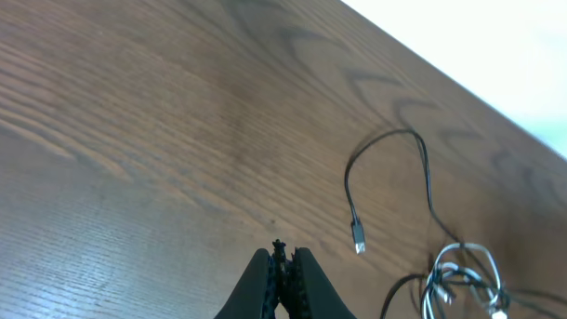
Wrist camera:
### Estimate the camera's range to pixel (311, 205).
40.4 centimetres

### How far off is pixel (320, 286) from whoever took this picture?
6.8 centimetres

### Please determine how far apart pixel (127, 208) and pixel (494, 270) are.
59.4 centimetres

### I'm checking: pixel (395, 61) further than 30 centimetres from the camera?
yes

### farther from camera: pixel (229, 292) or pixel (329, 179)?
pixel (329, 179)

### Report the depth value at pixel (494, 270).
52.8 centimetres

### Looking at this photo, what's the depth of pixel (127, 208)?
32.2 centimetres

